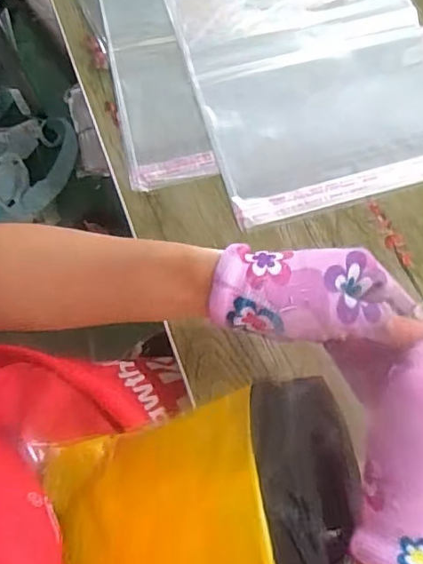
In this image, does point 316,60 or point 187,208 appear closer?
point 187,208

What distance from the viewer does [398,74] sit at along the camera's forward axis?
550 mm

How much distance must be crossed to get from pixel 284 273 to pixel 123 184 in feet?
0.882

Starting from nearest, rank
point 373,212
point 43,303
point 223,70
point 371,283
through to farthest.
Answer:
point 371,283
point 43,303
point 373,212
point 223,70

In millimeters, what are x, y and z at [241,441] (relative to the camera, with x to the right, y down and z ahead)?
(20, 99, 358)

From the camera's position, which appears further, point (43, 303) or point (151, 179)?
point (151, 179)

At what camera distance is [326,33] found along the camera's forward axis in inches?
22.93

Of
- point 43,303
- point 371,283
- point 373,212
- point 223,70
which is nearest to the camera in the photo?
point 371,283

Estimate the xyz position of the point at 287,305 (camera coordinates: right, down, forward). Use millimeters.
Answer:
(44, 11, 309)

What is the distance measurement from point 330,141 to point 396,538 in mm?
382

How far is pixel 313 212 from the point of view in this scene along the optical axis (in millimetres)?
505

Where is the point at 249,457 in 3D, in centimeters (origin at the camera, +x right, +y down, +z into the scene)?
(2.5, 10.7, 35.2)

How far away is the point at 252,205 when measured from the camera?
51.0 cm

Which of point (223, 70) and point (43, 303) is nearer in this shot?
point (43, 303)

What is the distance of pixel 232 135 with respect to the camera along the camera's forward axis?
21.42 inches

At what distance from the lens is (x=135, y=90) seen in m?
0.577

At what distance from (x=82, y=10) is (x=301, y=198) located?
0.375 metres

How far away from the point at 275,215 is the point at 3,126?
81.2cm

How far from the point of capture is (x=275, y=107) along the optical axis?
0.552 m

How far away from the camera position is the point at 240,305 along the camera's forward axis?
0.322 m

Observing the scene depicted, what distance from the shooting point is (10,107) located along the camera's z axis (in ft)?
3.691

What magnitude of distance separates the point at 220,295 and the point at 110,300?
8.1 cm

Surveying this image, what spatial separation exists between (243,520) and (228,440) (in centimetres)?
4.7
